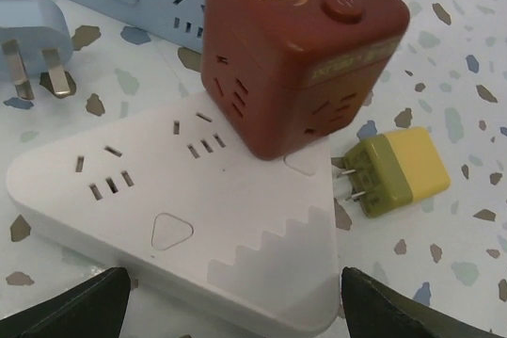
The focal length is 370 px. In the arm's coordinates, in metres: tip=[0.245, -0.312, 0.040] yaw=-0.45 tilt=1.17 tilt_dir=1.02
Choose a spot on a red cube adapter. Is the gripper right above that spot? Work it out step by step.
Red cube adapter: pixel (295, 56)
Going straight down, the gripper lands at: (234, 276)
Error right in the image ≈ 0.003 m
Error up in the image ≈ 0.052 m
Image right, in the arm's axes = (cos(yaw), sin(yaw)) = (cos(-0.45), sin(-0.45)) = (0.900, -0.435)
Image up, in the arm's axes = (-sin(yaw), cos(yaw)) = (0.435, 0.900)
Move = error right × image right + error up × image up = 0.003 × (0.900, -0.435) + 0.052 × (0.435, 0.900) = (0.025, 0.045) m
Goal = tip + move = (0.245, -0.312) + (0.025, 0.045) = (0.270, -0.267) m
Distance to move = √(0.025² + 0.045²) = 0.051 m
Lined up (within 0.02 m)? 0.051 ≥ 0.02, so no
